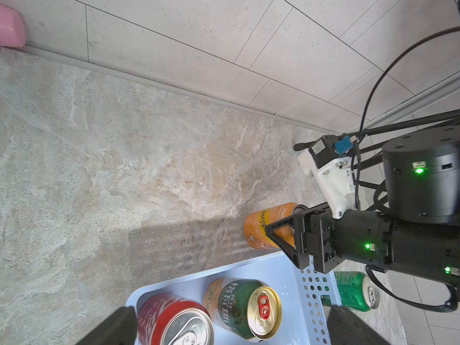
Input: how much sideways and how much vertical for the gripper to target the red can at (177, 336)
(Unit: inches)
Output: left by 2.0 in, then down by 4.1 in
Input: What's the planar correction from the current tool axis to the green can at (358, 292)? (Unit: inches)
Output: right by 8.6 in, then down by 8.5 in
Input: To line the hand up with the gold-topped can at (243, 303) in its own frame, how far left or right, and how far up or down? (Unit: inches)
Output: right by 0.4 in, then down by 4.8 in
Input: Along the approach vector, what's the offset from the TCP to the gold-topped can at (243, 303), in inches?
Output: around 3.8 in
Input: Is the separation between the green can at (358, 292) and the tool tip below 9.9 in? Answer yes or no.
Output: no
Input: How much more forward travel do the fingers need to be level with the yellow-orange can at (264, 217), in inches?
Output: around 9.0 in
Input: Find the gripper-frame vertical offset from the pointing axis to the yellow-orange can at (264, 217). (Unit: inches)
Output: down by 3.9 in
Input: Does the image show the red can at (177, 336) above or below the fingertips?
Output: below
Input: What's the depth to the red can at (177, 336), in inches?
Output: around 7.4 in
